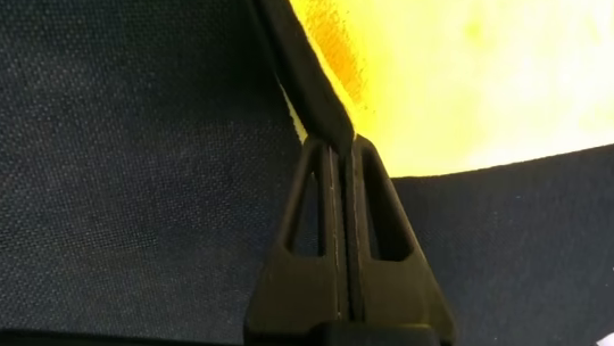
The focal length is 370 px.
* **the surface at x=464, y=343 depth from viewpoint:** 25 centimeters
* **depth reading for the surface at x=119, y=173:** 13 centimeters
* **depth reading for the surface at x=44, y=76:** 11 centimeters
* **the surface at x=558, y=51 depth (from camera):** 19 centimeters
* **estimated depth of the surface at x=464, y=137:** 19 centimeters
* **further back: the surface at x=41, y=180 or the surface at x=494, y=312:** the surface at x=494, y=312
